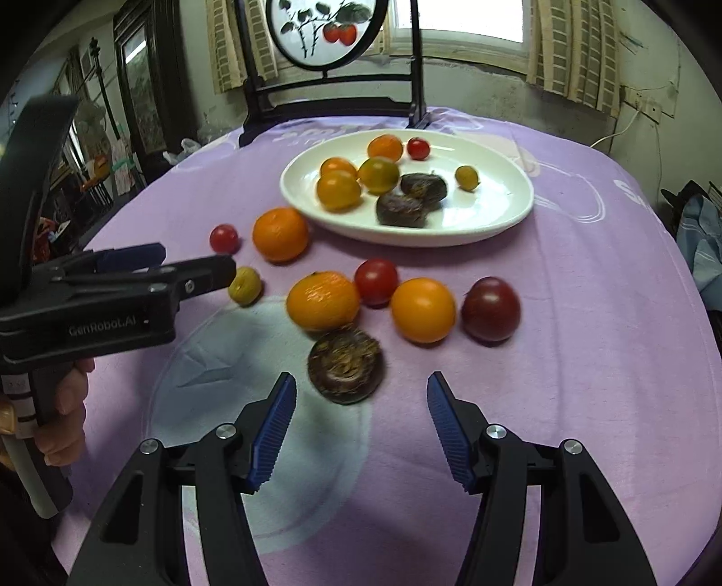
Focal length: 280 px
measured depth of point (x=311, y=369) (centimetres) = 14.3
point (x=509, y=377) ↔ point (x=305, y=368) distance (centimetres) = 12.2
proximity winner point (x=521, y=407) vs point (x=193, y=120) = point (x=521, y=407)
